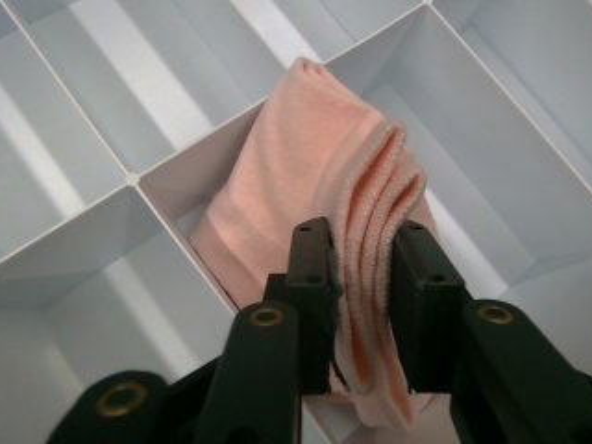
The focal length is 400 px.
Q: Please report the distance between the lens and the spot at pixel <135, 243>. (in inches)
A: Roughly 6.3 inches.
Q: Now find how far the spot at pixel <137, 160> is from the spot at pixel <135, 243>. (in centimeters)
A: ~3.7 centimeters
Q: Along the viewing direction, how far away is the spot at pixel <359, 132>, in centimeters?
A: Approximately 9.6 centimeters.
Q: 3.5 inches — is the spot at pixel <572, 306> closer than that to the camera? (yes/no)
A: no
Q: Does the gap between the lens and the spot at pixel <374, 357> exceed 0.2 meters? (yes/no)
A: no
